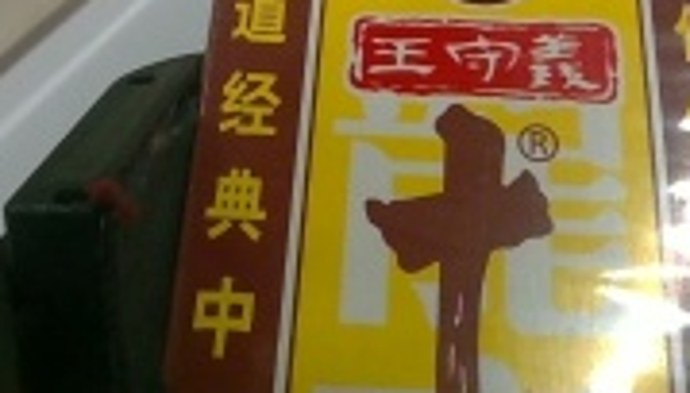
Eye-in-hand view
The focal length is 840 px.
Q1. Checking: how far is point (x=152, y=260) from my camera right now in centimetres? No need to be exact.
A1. ~7 cm

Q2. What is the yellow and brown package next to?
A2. It is next to a dark, blocky object on its left.

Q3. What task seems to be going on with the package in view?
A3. Possibly handling or inspecting a package

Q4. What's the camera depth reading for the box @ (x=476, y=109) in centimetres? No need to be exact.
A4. ~8 cm

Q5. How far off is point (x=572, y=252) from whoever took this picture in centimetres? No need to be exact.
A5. ~8 cm

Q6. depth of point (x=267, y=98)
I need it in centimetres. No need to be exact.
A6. ~8 cm

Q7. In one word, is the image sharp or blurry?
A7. Blurry

